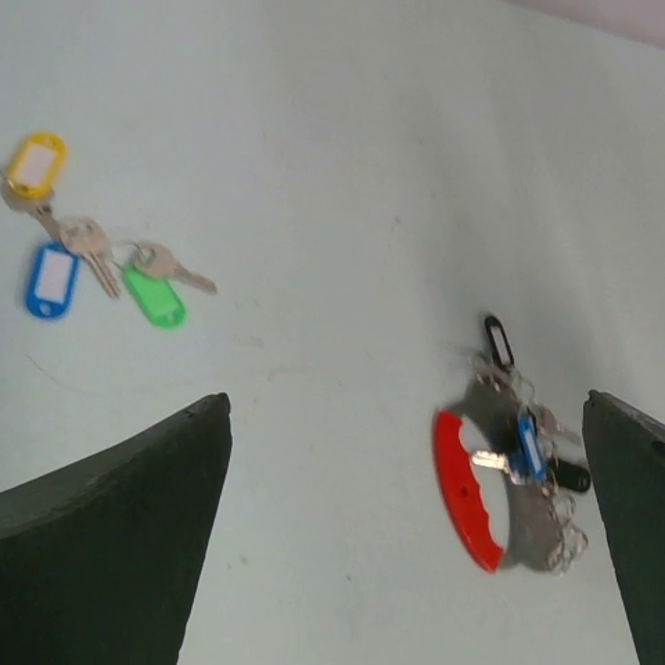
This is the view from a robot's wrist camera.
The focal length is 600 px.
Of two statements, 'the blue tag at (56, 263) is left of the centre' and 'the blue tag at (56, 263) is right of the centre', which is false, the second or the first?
the second

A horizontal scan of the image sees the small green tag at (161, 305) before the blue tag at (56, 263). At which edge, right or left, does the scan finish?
left

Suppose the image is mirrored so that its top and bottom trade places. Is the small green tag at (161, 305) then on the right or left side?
left

